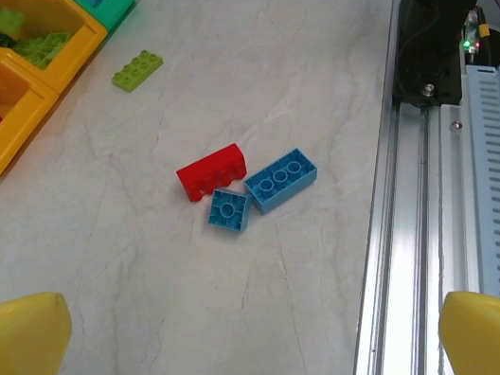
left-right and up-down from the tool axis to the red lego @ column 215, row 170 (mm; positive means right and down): (-33, 79)
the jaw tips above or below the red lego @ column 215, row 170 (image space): below
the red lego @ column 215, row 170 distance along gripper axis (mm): 244
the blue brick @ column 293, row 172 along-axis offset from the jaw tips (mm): 243
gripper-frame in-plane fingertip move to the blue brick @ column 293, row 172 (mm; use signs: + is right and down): (39, 81)
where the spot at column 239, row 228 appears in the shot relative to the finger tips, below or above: above
